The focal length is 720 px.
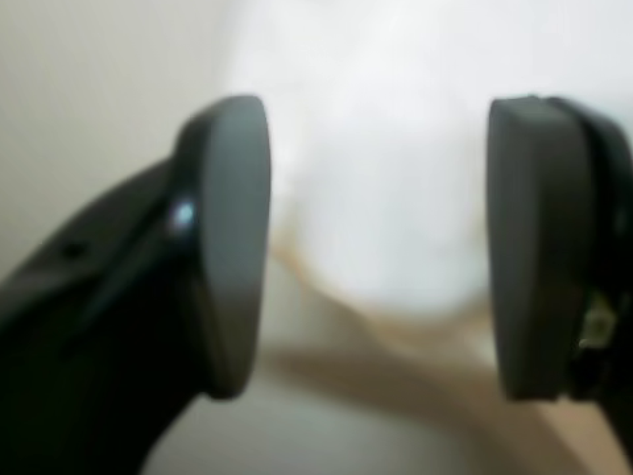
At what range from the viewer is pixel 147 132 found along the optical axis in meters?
0.25

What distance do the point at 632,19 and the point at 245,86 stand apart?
111mm

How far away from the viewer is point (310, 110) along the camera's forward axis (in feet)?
0.61

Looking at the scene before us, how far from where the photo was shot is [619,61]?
4.79 inches

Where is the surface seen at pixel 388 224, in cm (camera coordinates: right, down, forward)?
(2.0, -0.4, 19.7)

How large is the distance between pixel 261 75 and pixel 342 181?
1.41 inches

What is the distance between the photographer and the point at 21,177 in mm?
348

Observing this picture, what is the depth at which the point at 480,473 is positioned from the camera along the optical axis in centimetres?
25.5

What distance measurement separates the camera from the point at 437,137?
0.16 metres

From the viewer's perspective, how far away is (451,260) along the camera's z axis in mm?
189

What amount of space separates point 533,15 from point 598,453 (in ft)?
0.43

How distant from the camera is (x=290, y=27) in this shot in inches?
6.76

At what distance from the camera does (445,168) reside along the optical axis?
0.17m

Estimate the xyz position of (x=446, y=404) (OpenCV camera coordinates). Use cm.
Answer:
(4.4, 5.5, 24.0)

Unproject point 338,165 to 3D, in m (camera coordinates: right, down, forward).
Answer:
(0.006, -0.020, 0.194)
